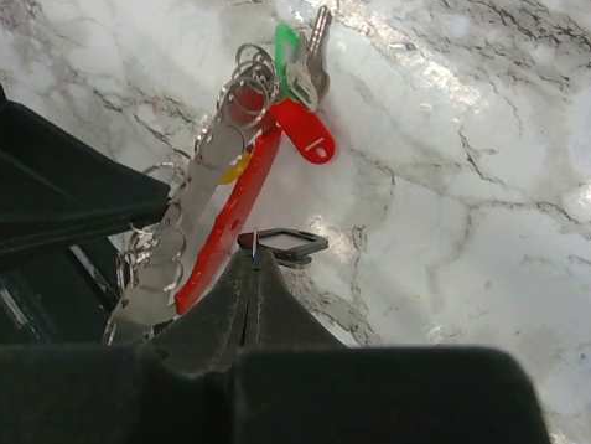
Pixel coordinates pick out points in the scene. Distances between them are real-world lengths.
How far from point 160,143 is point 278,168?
85 millimetres

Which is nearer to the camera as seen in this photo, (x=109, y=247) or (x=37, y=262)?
(x=109, y=247)

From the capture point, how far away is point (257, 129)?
21.1 centimetres

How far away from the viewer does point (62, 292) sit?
34.7 cm

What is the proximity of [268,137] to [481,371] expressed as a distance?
8.55 inches

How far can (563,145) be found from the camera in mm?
224

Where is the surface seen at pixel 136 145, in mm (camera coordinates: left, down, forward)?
(105, -50, 314)

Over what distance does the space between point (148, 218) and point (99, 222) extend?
19 millimetres

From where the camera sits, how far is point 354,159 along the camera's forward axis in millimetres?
260

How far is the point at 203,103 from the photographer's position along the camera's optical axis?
293 millimetres

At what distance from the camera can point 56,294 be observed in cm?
34.9

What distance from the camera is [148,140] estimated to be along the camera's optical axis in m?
0.311

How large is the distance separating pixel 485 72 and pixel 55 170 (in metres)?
0.201

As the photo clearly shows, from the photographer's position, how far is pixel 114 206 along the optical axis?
0.189 m

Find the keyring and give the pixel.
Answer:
[284, 243]

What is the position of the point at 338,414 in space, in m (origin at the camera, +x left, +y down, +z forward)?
(-0.003, 0.012, 0.032)

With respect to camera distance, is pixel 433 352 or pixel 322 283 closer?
pixel 433 352

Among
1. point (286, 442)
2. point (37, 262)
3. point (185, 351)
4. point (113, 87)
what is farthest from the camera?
point (37, 262)
